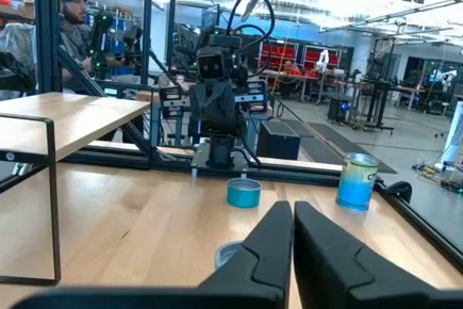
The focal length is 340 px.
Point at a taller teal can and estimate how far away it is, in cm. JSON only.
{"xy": [358, 182], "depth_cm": 66.1}
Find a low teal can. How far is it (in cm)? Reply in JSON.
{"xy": [244, 192], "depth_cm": 61.5}
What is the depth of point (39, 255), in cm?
41.0
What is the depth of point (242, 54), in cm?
63.5
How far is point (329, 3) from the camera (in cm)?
475.3
